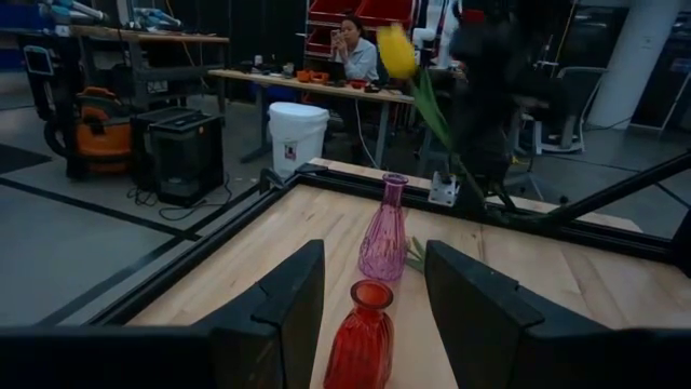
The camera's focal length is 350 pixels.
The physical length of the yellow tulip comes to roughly 0.05 metres.
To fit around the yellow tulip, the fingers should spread 0.03 metres.
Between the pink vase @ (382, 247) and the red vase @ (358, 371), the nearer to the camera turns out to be the red vase.
